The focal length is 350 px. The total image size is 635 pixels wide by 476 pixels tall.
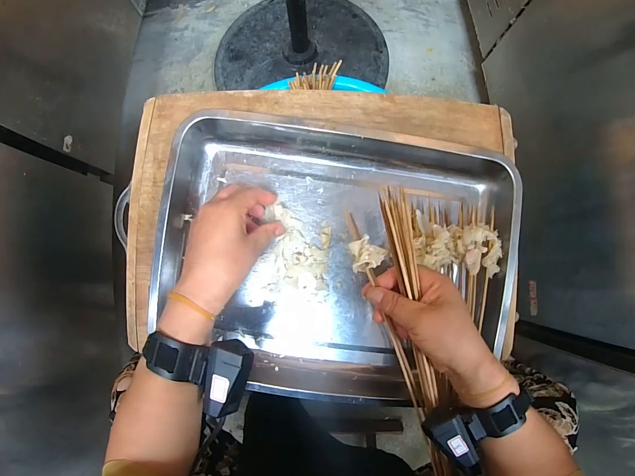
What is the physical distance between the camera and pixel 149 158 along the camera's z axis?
0.398 metres

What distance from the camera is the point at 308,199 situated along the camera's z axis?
1.280 ft

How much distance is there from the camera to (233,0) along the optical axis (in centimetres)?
76.8

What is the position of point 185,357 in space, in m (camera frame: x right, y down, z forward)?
(-0.111, 0.100, 0.267)

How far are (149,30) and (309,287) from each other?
2.869 ft

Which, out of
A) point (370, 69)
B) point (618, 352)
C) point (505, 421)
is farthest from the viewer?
point (370, 69)

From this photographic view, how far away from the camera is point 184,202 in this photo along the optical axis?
0.375m

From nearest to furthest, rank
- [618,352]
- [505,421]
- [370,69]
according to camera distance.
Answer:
[505,421] < [618,352] < [370,69]

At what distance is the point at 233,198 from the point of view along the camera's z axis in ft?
1.048

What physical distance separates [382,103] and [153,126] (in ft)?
0.956

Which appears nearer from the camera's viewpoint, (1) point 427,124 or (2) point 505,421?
(2) point 505,421

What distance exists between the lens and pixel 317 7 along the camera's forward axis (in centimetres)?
73.5

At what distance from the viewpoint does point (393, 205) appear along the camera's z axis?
302 mm

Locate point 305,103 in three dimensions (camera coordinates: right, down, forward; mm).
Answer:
(-16, -159, 398)

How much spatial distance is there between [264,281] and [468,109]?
12.91 inches

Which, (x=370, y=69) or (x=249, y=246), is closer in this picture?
(x=249, y=246)

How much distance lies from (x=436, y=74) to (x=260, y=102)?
58.0 cm

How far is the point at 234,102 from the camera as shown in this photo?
1.314ft

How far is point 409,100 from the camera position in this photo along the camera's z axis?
1.312 feet

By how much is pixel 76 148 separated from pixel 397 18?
2.676ft

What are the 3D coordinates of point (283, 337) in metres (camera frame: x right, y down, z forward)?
(-0.057, 0.160, 0.549)

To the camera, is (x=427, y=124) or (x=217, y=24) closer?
(x=427, y=124)

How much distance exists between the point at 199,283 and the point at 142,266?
16.3 centimetres
